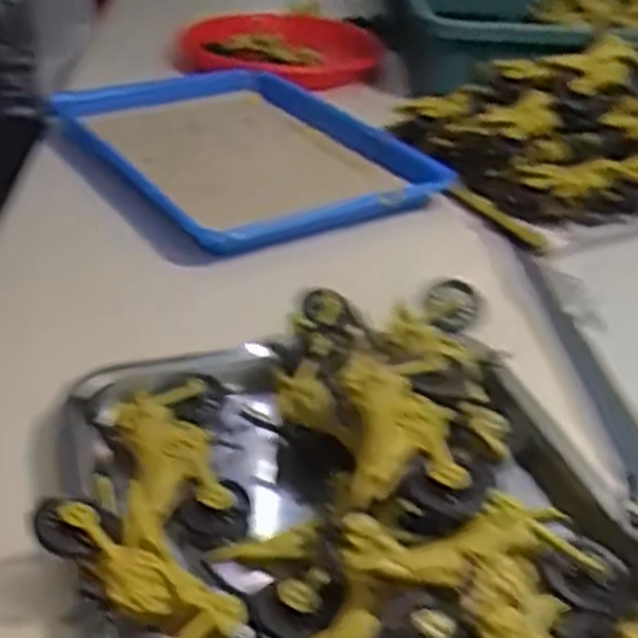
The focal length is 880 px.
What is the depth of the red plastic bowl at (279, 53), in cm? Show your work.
Endpoints: (179, 33), (380, 64)
Actual size: about 24.5 cm
Size in the image = sqrt((380 - 179)^2 + (64 - 33)^2) = 203 px
Depth = focal length * actual size / size in the image = 880 * 24.5 / 203 = 106.2 cm
